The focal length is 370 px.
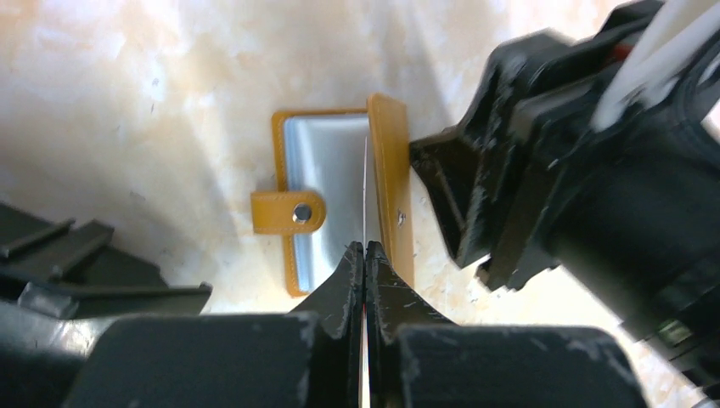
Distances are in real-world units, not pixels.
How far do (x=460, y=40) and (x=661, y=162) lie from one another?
15.2cm

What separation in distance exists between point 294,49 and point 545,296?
0.800ft

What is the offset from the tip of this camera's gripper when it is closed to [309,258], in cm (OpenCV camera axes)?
(-3.2, 1.1, 5.6)

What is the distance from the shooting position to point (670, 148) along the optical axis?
10.2 centimetres

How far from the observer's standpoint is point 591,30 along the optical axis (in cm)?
25.1

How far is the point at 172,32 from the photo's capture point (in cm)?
17.4

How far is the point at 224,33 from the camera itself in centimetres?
18.1

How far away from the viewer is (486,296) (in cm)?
25.7

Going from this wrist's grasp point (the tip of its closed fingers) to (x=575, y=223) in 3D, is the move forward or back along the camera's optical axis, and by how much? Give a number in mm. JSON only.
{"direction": "back", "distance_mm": 37}

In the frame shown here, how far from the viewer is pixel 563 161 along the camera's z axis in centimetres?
9.2

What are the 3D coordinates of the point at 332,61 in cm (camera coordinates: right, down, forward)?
(-1.8, -7.8, 20.0)

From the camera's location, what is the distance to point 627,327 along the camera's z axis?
4.29 inches

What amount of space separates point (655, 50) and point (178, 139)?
188mm

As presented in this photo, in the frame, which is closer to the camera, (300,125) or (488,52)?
(300,125)

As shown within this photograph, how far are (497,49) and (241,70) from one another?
0.13 meters

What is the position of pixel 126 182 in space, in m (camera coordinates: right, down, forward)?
(-0.117, -0.011, 0.177)

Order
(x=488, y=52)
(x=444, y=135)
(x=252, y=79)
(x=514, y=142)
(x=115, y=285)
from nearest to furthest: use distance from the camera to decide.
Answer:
(x=514, y=142) → (x=115, y=285) → (x=444, y=135) → (x=252, y=79) → (x=488, y=52)

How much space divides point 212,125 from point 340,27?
0.09 meters

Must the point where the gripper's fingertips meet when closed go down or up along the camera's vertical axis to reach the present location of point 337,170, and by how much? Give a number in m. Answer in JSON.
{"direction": "up", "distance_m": 0.038}

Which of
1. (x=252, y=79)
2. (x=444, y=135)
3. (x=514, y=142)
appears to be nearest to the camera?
(x=514, y=142)

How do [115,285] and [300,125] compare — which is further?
[300,125]

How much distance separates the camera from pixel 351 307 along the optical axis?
0.09 meters

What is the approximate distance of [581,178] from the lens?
103mm

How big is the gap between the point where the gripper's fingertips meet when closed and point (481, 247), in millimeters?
50

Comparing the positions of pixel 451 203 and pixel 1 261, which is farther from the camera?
pixel 451 203

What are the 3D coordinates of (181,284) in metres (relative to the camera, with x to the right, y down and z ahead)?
(-0.098, 0.042, 0.192)

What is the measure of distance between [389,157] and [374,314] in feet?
0.34
